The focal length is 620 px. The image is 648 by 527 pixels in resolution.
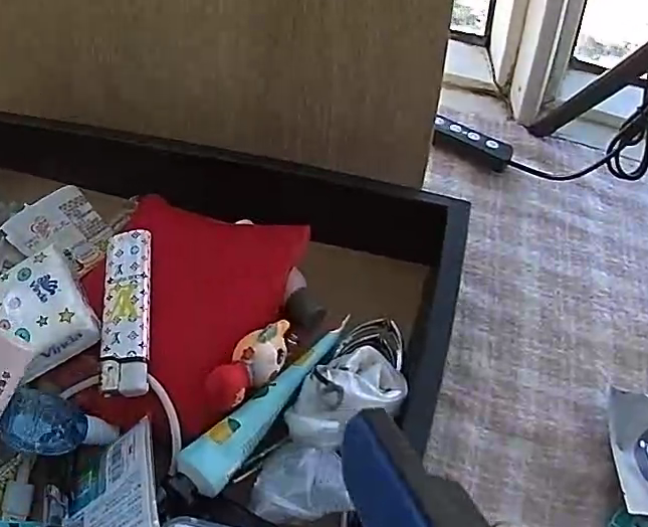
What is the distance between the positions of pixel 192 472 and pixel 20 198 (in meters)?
0.23

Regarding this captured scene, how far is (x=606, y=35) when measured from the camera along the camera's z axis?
416mm

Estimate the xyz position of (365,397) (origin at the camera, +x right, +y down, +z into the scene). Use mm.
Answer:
(18, 53, 246)

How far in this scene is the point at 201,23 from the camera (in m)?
0.32

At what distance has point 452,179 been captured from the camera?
397mm

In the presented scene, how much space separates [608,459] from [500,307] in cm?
10.5

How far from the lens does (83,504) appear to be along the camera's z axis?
0.23 metres

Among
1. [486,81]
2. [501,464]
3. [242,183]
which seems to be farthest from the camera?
[486,81]

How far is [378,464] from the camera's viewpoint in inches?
4.04

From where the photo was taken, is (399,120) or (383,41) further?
(399,120)

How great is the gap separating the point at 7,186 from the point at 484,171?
315 mm

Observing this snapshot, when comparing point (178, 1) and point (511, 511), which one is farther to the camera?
point (178, 1)

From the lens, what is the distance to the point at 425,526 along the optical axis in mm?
86

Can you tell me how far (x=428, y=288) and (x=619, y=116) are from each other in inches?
9.51

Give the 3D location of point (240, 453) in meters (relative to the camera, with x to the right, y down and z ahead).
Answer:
(-0.031, 0.076, 0.241)

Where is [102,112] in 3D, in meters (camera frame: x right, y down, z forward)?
(-0.141, -0.100, 0.375)

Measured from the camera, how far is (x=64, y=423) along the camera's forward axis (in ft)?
0.82

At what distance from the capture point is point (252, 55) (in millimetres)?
331

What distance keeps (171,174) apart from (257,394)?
149 mm

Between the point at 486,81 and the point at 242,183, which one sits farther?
the point at 486,81

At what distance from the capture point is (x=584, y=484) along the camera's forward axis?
0.914 feet

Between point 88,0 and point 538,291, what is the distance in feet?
1.03

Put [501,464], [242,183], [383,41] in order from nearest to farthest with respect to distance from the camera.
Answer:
1. [501,464]
2. [383,41]
3. [242,183]
